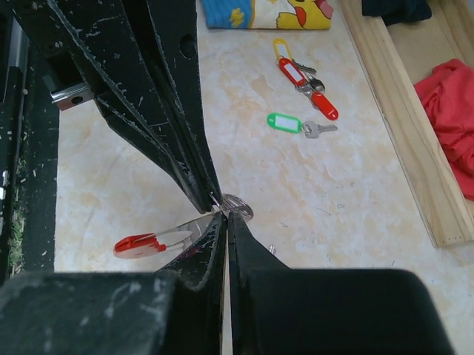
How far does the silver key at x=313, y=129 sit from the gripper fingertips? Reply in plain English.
Around 27.3 centimetres, I'd say.

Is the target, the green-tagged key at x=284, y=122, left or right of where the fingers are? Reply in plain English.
Confirmed: right.

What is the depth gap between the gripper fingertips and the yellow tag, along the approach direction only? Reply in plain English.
33.8 centimetres ahead.

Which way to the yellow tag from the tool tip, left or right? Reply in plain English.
Pretty sure it's right.

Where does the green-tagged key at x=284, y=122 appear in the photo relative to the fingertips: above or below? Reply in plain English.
In the photo, the green-tagged key at x=284, y=122 is above the fingertips.

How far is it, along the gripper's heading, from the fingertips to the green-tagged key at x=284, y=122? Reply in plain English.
Close to 21.9 centimetres.

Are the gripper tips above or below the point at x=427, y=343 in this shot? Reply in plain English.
In the shot, the gripper tips are above the point at x=427, y=343.

